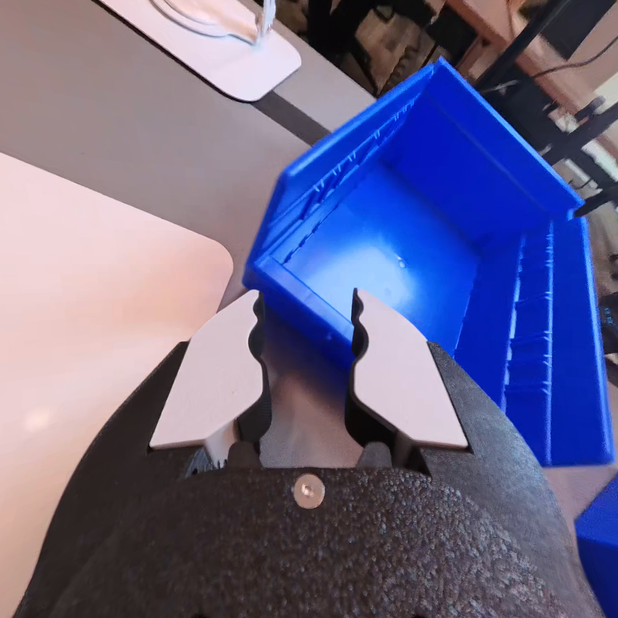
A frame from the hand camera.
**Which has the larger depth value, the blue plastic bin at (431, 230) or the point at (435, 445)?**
blue plastic bin at (431, 230)

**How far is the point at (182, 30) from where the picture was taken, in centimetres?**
26.6

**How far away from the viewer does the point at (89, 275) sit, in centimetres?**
15.6

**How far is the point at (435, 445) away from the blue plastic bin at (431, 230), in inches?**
12.2

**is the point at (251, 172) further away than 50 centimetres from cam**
no

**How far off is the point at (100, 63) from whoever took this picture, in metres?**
0.215

